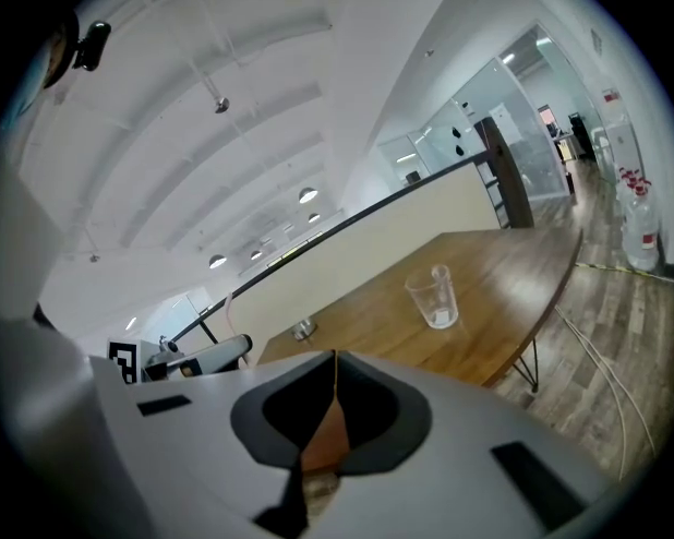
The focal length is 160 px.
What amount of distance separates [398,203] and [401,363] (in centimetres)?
68.8

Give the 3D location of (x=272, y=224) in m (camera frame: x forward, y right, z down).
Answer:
(5.764, -2.408, -1.678)

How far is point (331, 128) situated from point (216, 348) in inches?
171.41

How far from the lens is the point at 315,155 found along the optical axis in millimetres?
4085

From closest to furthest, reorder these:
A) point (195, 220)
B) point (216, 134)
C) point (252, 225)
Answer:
1. point (216, 134)
2. point (195, 220)
3. point (252, 225)

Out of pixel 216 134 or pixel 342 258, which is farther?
pixel 216 134

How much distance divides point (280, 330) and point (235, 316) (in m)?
0.236

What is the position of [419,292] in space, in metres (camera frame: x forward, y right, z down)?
(0.255, 0.137, 0.039)

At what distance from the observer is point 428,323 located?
11.95 inches

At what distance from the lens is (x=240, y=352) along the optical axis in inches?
6.56

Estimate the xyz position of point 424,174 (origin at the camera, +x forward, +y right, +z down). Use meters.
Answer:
(3.340, 2.101, -2.292)

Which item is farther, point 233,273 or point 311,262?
point 233,273

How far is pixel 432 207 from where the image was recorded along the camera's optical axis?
28.79 inches

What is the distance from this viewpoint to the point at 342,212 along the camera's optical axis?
6080mm

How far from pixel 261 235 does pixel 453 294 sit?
258.85 inches

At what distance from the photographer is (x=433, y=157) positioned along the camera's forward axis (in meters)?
3.234

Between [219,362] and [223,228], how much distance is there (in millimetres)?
5758

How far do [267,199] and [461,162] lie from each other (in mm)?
5133

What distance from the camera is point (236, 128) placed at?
2125mm

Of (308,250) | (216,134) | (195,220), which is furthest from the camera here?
(195,220)

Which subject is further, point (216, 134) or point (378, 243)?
point (216, 134)

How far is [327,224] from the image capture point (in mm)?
6095

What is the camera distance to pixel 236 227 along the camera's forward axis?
15.849ft
